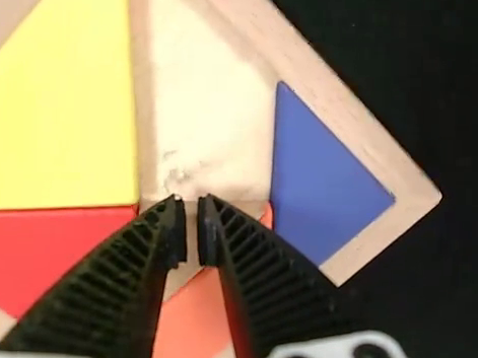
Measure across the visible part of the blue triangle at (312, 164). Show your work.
Real span ~ 2.7 cm
Edge pixels: (272, 203), (339, 140)
Span in the image = sqrt((339 - 272)**2 + (203 - 140)**2) = 92 px
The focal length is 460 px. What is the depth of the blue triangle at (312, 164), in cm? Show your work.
Distance from the camera = focal length * real span / span in the image = 460 * 2.7 / 92 = 13.5 cm
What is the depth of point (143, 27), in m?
0.119
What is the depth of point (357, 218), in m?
0.141
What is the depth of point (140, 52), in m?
0.121
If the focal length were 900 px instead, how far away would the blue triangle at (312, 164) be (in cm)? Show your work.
Distance from the camera = focal length * real span / span in the image = 900 * 2.7 / 92 = 26.4 cm
